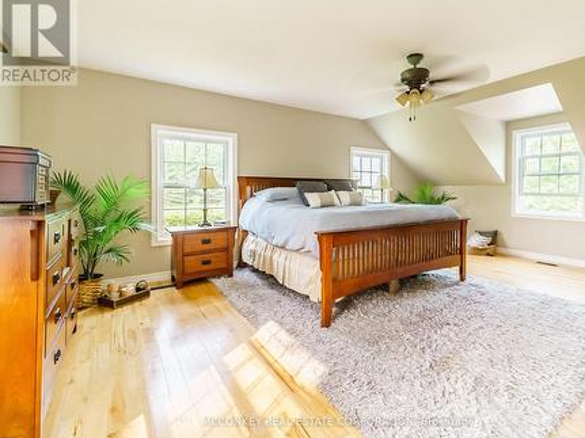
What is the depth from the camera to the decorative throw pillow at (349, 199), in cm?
419.5
